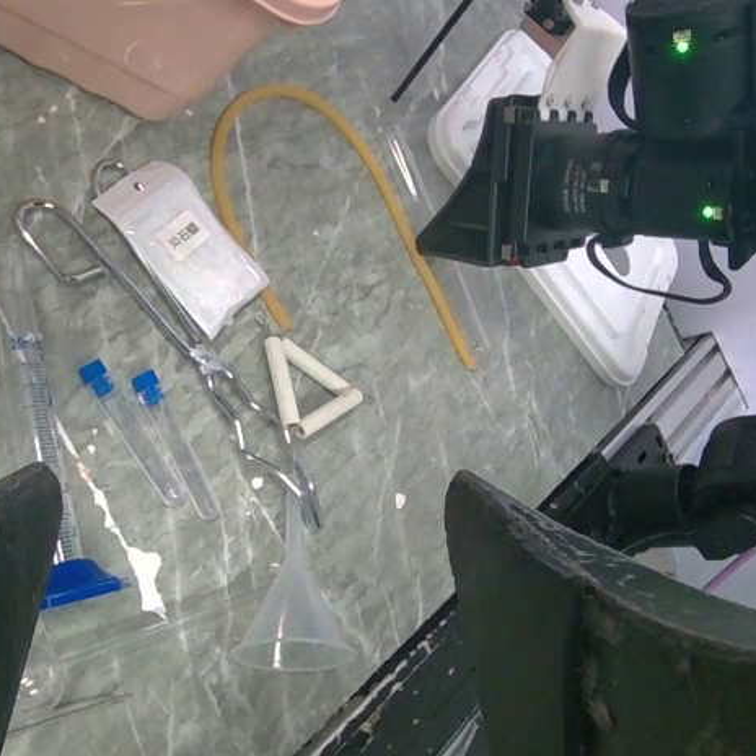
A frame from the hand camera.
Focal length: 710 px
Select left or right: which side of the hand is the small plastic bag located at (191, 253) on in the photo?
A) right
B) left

B

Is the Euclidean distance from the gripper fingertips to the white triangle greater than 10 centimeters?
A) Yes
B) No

A

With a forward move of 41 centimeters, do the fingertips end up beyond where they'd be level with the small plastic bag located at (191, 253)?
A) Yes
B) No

A

